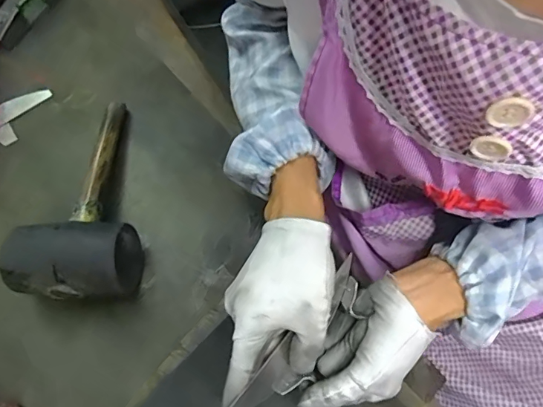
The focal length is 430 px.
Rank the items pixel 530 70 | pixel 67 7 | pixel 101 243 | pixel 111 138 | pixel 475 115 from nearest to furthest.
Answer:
pixel 530 70
pixel 475 115
pixel 101 243
pixel 111 138
pixel 67 7

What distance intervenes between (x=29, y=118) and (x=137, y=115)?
139mm

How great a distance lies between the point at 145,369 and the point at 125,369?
0.73 inches

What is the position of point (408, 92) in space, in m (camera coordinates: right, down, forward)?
(0.073, -0.058, 0.236)

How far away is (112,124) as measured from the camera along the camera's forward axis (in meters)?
0.50

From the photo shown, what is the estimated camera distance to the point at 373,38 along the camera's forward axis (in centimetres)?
24.3

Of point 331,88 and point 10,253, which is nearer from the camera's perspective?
point 331,88

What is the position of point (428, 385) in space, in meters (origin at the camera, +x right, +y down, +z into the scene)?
(0.146, 0.169, 0.388)

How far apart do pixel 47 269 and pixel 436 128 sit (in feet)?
1.11

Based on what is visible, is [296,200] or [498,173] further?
[296,200]

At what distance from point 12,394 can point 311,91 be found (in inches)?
15.17

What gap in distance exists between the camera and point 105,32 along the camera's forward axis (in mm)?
604

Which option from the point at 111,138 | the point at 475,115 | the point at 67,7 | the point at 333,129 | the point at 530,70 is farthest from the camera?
the point at 67,7

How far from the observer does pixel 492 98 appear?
0.659 feet

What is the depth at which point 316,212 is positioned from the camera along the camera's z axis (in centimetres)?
31.1

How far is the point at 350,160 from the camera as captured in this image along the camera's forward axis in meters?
0.34

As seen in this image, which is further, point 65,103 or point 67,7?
point 67,7

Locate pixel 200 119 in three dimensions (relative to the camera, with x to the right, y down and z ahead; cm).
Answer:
(-8.6, -10.0, 53.1)

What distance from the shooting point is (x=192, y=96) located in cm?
54.9

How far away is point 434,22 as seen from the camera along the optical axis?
0.20m

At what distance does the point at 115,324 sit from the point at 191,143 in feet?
0.73

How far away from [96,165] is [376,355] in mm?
347

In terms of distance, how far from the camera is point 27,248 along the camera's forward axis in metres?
0.39
